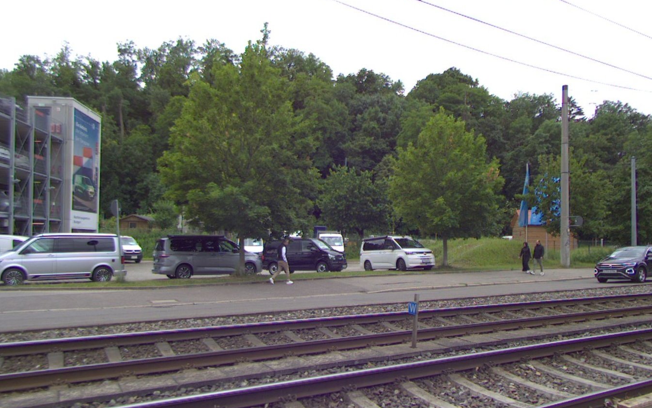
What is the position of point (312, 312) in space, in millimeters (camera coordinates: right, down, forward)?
(-244, 1919, 8747)

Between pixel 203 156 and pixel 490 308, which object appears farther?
pixel 203 156

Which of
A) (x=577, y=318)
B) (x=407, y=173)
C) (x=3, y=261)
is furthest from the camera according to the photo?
(x=407, y=173)

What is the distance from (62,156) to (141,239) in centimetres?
1118

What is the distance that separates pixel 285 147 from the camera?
19.9 metres

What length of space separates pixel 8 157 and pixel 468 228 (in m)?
26.5

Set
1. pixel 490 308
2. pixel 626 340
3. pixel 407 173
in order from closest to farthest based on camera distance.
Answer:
pixel 626 340
pixel 490 308
pixel 407 173

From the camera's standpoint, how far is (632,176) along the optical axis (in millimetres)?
37276

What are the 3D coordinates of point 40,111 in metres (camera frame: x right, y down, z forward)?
(-18.75, -5.81, 31.88)

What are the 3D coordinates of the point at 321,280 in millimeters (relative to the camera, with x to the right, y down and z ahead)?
(-194, 2870, 18599)

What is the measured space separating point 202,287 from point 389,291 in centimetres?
626

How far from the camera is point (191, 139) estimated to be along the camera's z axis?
733 inches

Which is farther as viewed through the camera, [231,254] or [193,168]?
[231,254]

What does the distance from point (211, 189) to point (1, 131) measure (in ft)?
78.2

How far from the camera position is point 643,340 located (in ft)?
23.0

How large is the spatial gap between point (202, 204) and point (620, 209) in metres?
32.9

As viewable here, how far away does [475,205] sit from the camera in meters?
25.3

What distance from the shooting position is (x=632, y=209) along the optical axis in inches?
1405

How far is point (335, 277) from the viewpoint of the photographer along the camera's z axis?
1941 centimetres

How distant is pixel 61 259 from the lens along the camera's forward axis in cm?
1855

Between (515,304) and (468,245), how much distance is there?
24228mm

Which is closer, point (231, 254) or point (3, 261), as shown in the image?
point (3, 261)

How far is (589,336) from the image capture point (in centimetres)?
666
